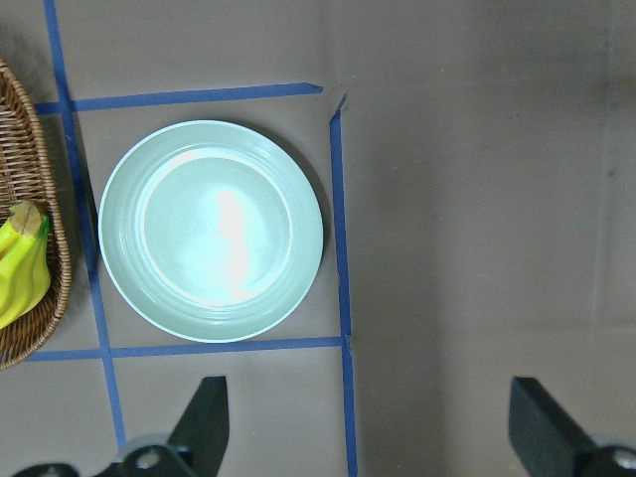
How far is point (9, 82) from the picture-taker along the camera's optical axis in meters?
0.361

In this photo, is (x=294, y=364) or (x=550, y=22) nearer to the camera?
(x=550, y=22)

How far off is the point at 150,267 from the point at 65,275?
0.069 metres

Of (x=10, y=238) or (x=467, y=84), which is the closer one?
(x=10, y=238)

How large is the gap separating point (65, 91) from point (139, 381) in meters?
0.281

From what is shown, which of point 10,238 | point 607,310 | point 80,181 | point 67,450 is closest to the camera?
point 10,238

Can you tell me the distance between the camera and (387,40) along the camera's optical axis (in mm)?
392

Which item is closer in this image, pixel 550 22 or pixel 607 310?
pixel 550 22

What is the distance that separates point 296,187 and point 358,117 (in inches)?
3.20

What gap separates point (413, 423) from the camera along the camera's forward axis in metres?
0.472

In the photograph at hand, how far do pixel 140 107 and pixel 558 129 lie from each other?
368mm

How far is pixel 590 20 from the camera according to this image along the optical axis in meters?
0.388

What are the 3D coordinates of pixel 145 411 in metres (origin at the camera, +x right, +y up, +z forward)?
(-0.184, -0.177, 0.473)

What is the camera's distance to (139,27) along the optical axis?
391mm

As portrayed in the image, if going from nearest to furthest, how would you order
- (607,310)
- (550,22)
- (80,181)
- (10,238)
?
(10,238)
(550,22)
(80,181)
(607,310)

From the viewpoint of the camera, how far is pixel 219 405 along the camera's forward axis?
0.131m

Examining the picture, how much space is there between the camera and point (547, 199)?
0.423m

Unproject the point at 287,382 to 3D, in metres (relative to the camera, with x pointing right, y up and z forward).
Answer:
(-0.039, -0.143, 0.463)

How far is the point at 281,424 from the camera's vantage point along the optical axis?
1.552 feet

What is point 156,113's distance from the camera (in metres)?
0.407

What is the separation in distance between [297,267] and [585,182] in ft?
0.893

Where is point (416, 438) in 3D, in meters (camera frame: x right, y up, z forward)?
(0.093, -0.206, 0.476)

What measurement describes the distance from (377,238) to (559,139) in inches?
7.23
